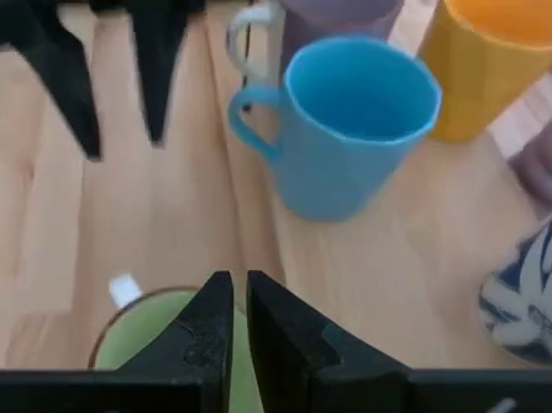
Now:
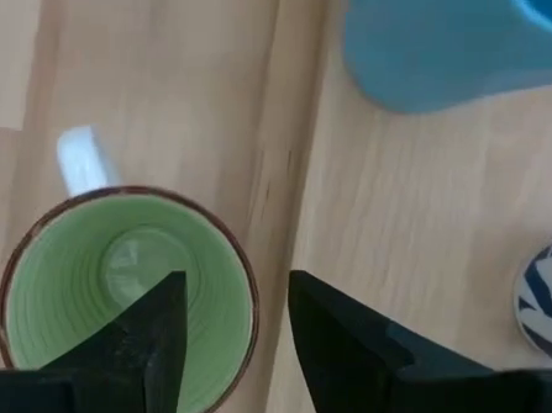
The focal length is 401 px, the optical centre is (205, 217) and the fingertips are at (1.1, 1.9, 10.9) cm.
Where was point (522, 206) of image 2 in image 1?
[450, 262]
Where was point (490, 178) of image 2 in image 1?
[416, 248]
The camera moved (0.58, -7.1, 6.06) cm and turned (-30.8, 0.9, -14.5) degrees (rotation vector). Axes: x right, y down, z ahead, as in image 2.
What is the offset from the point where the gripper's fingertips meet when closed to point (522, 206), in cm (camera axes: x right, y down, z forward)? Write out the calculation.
Same point in image 1: (450, 262)
Lens distortion: small
With the camera's turn undone = (450, 262) rotated by (30.8, -0.9, 14.5) degrees = (461, 104)
Disparity in y = 104 - 206 = -102 px
Pixels from centre = 104 - 217 = -113 px
Depth = (focal length * move down - pixels from centre * move ahead) / disparity = (401 * (-7.1) - (-113) * 6.06) / (-102) = (-2847.1 - (-684.78)) / (-102) = -2162.32 / (-102) = 21.2 cm
Right of the camera ≈ 17.0 cm
Down from the camera ≈ -0.6 cm
From the fingertips = (right, down, depth) - fingertips = (17.0, -0.6, 21.2) - (1.1, 1.9, 10.9) = (15.9, -2.5, 10.3) cm
Between the fingers? no
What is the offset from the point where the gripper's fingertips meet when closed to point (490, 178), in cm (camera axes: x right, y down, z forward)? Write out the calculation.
Same point in image 1: (416, 248)
Lens distortion: small
With the camera's turn undone = (416, 248) rotated by (30.8, -0.9, 14.5) degrees = (436, 80)
Disparity in y = 80 - 178 = -98 px
Pixels from centre = 80 - 217 = -137 px
Depth = (focal length * move down - pixels from centre * move ahead) / disparity = (401 * (-7.1) - (-137) * 6.06) / (-98) = (-2847.1 - (-830.22)) / (-98) = -2016.88 / (-98) = 20.6 cm
Right of the camera ≈ 14.8 cm
Down from the camera ≈ -2.1 cm
From the fingertips = (right, down, depth) - fingertips = (14.8, -2.1, 20.6) - (1.1, 1.9, 10.9) = (13.7, -4.0, 9.7) cm
Between the fingers? no
